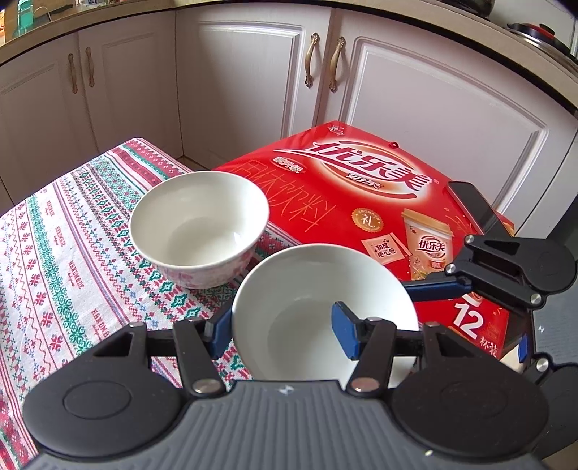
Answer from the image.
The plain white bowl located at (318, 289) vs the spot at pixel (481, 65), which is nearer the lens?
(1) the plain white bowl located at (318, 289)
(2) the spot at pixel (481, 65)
1
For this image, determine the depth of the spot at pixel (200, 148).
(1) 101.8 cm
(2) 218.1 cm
1
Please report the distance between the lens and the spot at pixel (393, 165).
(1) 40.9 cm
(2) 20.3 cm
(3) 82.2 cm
1
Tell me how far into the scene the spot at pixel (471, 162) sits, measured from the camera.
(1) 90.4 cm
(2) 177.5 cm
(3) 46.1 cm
3
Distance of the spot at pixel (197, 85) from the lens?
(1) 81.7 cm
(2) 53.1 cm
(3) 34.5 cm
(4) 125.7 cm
1
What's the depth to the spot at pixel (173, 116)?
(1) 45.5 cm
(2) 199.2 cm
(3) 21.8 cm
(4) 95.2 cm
4
